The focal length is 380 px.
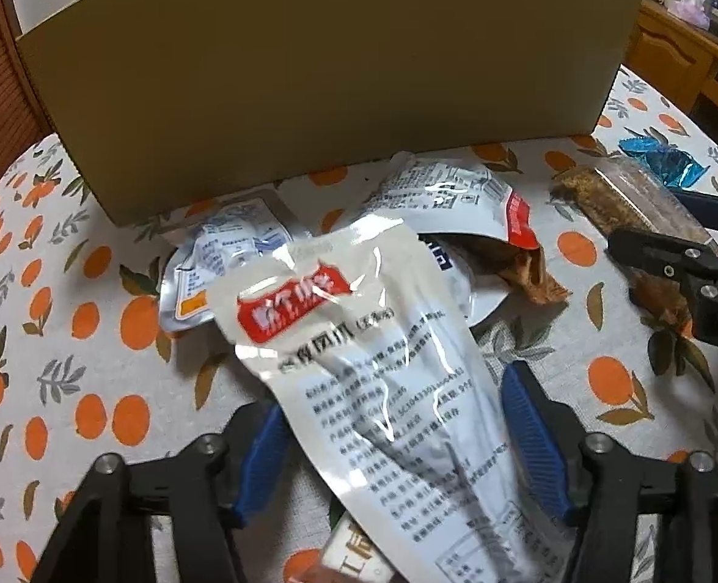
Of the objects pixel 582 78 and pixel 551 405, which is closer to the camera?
pixel 551 405

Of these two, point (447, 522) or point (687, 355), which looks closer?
point (447, 522)

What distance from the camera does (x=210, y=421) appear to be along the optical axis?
0.398 feet

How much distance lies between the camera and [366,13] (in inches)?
4.53

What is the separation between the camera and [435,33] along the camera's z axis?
0.127m

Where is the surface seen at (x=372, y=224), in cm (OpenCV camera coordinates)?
(0.5, -2.4, 13.4)

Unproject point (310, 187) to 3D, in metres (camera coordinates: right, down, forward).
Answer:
(-0.025, -0.051, 0.179)

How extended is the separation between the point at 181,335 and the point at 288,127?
101 millimetres

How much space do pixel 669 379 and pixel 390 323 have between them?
11.9 cm

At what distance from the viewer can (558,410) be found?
0.274 feet

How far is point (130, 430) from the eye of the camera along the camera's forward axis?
119 millimetres

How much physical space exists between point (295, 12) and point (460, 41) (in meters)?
0.072

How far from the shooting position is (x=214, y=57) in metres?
0.117

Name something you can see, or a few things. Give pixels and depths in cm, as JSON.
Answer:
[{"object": "white pouch", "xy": [371, 371], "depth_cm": 10.8}]

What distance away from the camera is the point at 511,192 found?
0.467ft

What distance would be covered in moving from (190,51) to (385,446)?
15.2cm

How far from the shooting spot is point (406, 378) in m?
0.106
